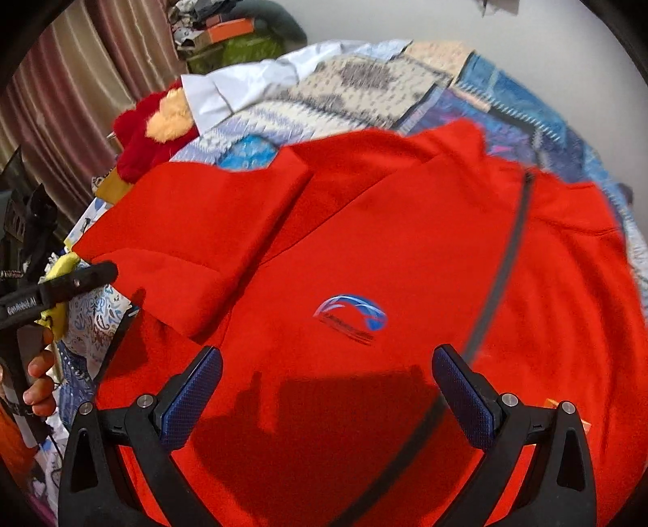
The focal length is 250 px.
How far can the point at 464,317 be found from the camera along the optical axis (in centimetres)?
15.5

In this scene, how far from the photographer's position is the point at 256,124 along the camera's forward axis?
0.31 m

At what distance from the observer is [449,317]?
0.16m

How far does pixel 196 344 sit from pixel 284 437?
0.12m

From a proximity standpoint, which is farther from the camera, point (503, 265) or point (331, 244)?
point (331, 244)

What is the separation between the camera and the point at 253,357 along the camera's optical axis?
7.50 inches

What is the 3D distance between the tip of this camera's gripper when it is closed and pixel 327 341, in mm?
61

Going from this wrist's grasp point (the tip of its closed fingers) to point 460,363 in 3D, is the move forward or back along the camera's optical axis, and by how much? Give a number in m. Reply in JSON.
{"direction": "back", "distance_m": 0.038}

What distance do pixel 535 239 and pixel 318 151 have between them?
0.751ft

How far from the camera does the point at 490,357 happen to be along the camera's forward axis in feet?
0.44

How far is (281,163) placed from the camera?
10.11 inches

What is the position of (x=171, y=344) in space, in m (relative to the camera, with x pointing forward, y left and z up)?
(0.194, 0.145, -0.066)

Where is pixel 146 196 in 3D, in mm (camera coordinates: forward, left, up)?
(231, 216, 94)

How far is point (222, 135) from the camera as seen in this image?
0.976 ft

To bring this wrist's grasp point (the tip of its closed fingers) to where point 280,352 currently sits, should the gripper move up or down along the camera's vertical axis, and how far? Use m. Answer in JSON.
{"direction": "down", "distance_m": 0.026}

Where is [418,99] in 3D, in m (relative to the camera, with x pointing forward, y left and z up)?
(0.315, -0.153, 0.288)

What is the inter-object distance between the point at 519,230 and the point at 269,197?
23.3 cm

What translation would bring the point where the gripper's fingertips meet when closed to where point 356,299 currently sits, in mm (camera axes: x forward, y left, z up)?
(71, -23, 16)

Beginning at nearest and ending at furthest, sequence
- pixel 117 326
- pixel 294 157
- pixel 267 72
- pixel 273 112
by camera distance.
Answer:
1. pixel 117 326
2. pixel 294 157
3. pixel 273 112
4. pixel 267 72

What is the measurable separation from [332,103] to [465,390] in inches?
15.39

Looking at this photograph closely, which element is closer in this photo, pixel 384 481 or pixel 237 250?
pixel 384 481

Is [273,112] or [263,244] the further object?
[273,112]

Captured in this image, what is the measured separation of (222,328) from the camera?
21.4cm

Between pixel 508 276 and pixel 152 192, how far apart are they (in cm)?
36.8

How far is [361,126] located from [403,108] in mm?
91

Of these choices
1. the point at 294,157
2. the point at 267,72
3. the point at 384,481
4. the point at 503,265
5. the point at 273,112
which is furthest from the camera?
the point at 267,72

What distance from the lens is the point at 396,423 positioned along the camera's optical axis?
132 mm
